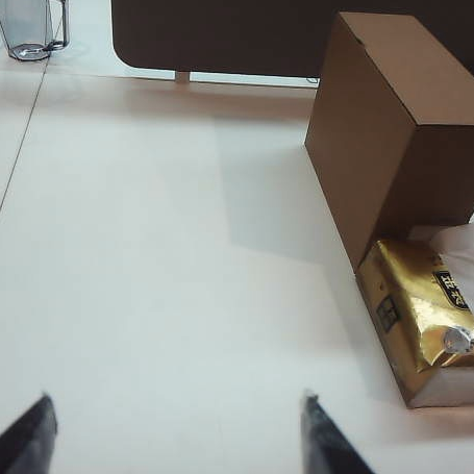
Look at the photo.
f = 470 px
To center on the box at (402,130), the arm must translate right.
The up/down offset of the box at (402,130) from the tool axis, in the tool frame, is 1.6 in down.
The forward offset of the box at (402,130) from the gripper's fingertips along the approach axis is 12.2 in.
